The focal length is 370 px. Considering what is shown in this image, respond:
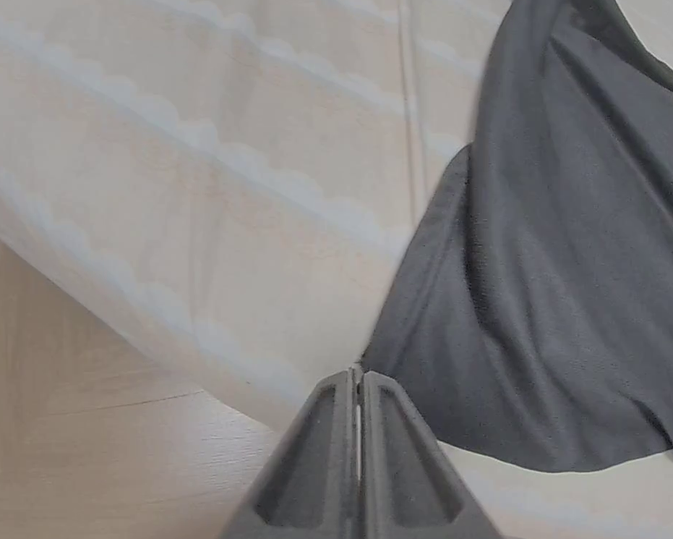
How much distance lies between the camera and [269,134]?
172 millimetres

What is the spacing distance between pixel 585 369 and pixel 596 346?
1.3 centimetres

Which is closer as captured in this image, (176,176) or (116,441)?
(176,176)

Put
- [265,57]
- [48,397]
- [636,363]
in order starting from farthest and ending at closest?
[48,397], [265,57], [636,363]

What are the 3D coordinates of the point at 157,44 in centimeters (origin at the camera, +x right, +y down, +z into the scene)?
(-10.6, -12.3, 17.7)

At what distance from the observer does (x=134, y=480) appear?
17.98 inches

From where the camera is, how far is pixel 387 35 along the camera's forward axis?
206mm

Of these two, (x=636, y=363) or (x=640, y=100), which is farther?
(x=640, y=100)

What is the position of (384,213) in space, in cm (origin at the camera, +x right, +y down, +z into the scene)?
(2.2, -2.5, 17.0)

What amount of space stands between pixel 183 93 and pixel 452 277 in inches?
6.27

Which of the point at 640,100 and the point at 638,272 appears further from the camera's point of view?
the point at 640,100

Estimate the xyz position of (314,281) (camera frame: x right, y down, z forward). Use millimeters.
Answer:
(-9, 5, 158)

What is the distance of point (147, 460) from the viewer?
46.8 cm

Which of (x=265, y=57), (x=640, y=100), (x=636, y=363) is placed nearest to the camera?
(x=636, y=363)

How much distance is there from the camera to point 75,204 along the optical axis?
0.153 meters

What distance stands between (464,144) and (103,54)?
0.213 meters

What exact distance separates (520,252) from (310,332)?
99 millimetres

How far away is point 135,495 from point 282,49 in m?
0.561

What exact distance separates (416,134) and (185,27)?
151mm

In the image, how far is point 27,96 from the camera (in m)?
0.158

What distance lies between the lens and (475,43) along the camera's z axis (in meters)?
0.220

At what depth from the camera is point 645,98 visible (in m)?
0.234

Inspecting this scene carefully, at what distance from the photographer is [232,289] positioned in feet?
0.504
